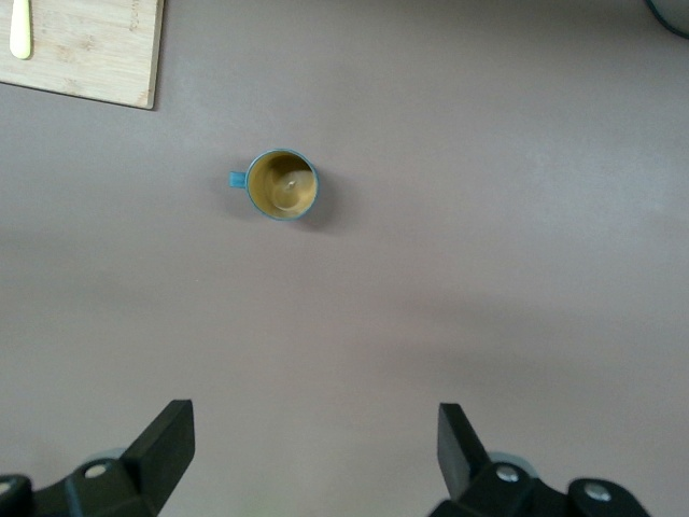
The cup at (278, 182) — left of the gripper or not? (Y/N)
Y
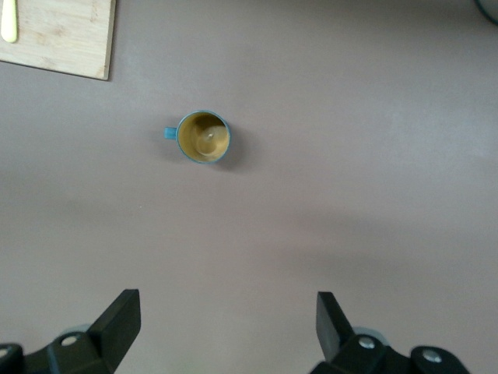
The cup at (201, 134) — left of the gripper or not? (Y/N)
Y
